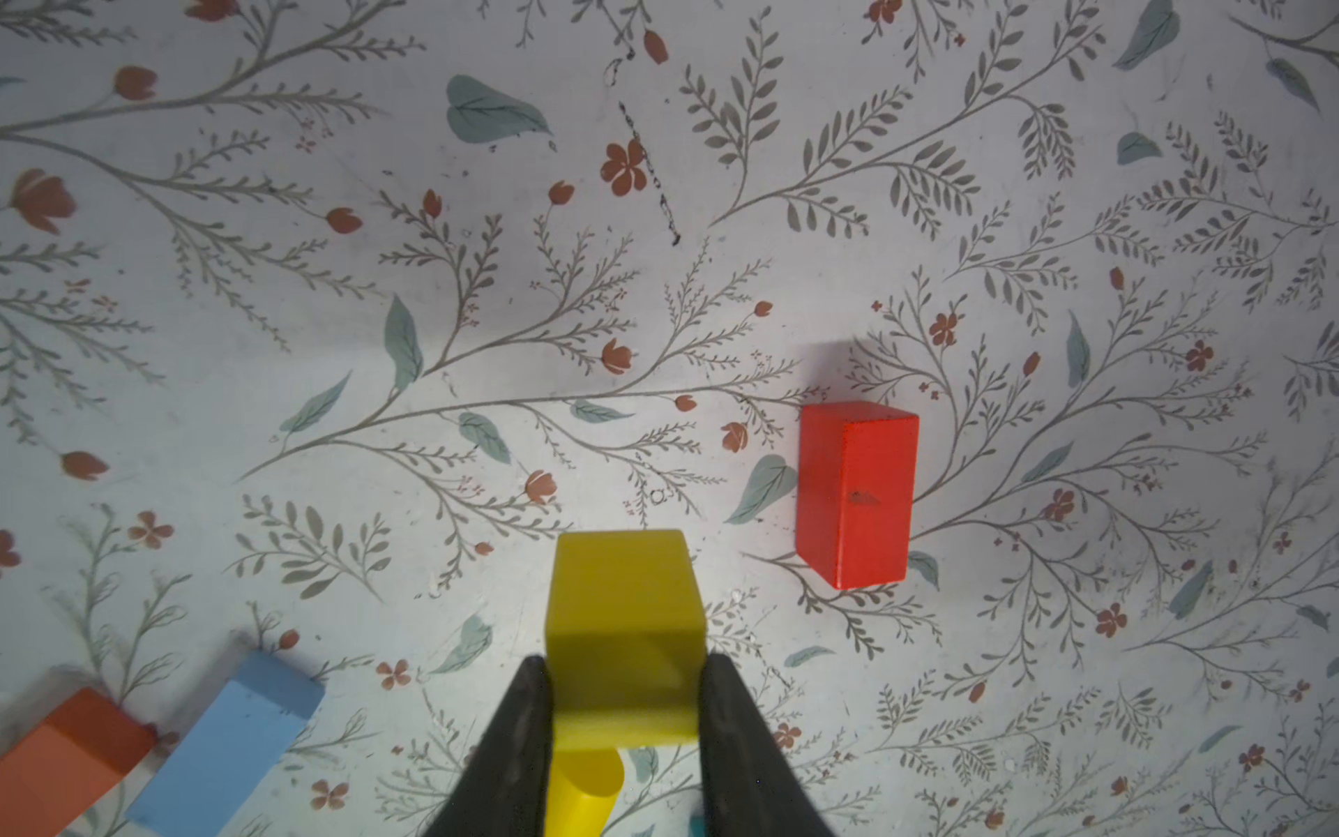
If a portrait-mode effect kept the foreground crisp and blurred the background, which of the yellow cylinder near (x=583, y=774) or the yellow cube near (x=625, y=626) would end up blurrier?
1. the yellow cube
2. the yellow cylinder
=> 2
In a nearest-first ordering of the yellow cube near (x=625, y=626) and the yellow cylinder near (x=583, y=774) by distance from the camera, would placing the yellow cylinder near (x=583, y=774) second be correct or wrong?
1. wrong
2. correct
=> 2
